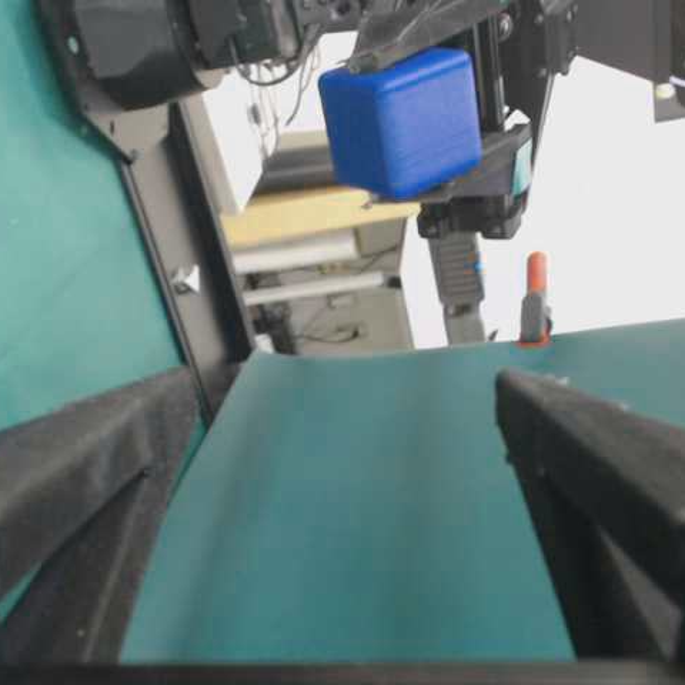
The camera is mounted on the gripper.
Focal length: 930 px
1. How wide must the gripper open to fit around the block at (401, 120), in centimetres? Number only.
5.2
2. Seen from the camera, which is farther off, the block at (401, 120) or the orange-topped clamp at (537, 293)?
orange-topped clamp
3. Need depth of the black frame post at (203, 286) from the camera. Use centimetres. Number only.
87.0
